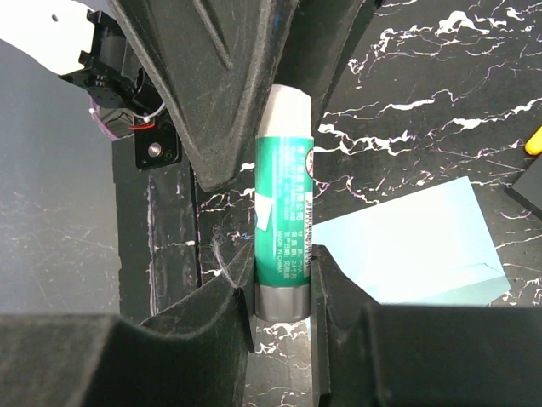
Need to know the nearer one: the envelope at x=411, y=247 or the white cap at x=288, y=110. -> The white cap is closer.
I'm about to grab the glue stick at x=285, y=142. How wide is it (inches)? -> Around 0.7 inches, I'd say.
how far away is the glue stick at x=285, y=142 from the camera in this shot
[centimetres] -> I'd say 11.5 centimetres.
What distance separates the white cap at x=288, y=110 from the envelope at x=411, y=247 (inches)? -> That's roughly 12.7 inches.
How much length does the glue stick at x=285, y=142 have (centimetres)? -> I'd say 7.5 centimetres.
